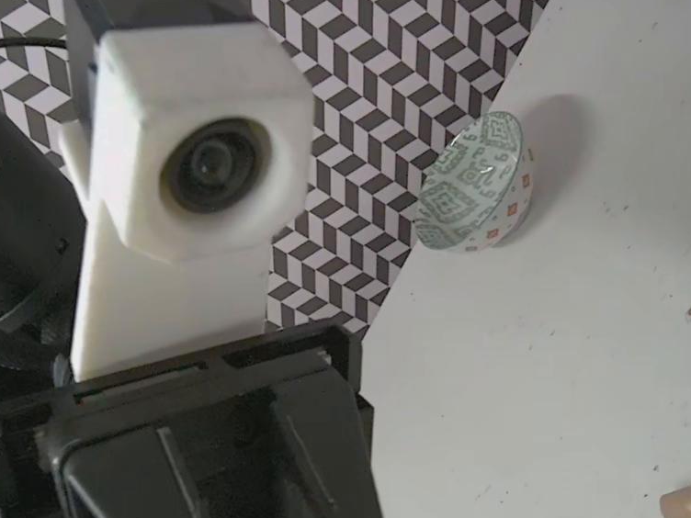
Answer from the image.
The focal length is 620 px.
(1) Point (654, 388) — depth in cm? Reply in plain English.
Solution: The depth is 39.5 cm.
(2) Do you think point (550, 397) or point (420, 149) is closer to the camera? Reply in plain English.
Solution: point (550, 397)
(3) Would point (191, 210) be farther from the viewpoint than point (574, 69)? Answer yes or no.
Solution: No.
(4) What is the depth value of point (676, 5) in cm? Reply in plain English.
Solution: That's 53.2 cm.
(5) Distance of point (349, 87) from the lens in cm? Reply in plain English.
Solution: It's 66.4 cm away.
(6) Any idea how far point (550, 397) is from point (420, 149) in cm? Reply in plain English.
Solution: I'd say 33.7 cm.
